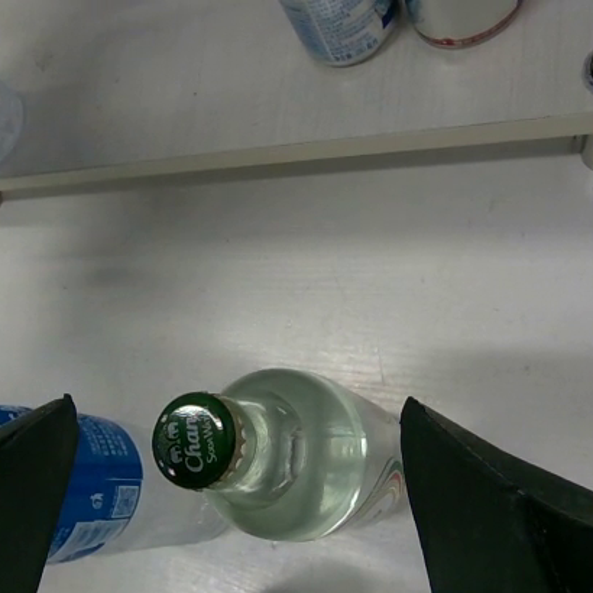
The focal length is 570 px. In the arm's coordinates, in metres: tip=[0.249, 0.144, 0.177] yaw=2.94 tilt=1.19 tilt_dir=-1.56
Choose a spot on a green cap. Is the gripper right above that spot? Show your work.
Green cap: at (194, 441)
Going straight down, the gripper lands at: (285, 427)
Offset right in the picture ≈ -0.014 m
Offset up in the picture ≈ -0.006 m
Picture right, in the arm's axes = (cos(yaw), sin(yaw)) = (cos(2.94), sin(2.94)) = (-0.980, 0.200)
Picture up, in the arm's axes = (-sin(yaw), cos(yaw)) = (-0.200, -0.980)
Move = offset right · picture right + offset up · picture up = -0.014 · (-0.980, 0.200) + (-0.006) · (-0.200, -0.980) = (0.015, 0.003) m
Goal = tip + move = (0.249, 0.144) + (0.015, 0.003) = (0.264, 0.147) m
Distance to move = √(0.015² + 0.003²) = 0.015 m
Lined up (within 0.02 m)? 0.015 < 0.02, so yes
